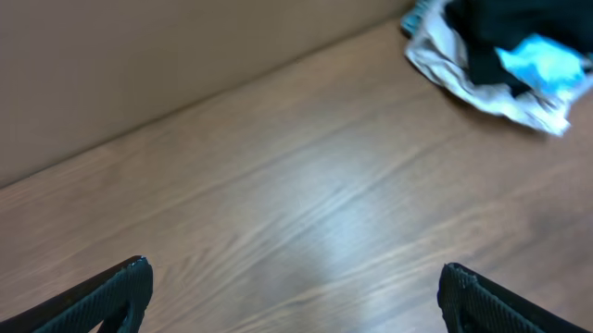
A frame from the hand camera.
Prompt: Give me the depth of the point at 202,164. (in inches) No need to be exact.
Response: Approx. 20 inches.

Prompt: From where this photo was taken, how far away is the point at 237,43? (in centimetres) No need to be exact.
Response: Approx. 45 centimetres.

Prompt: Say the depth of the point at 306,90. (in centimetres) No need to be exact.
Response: Approx. 55 centimetres.

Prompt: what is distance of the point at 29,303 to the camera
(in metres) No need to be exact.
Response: Approx. 0.46 metres.

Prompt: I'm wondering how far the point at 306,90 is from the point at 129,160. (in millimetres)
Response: Approx. 339 millimetres.

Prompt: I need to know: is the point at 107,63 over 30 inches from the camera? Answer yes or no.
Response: No.

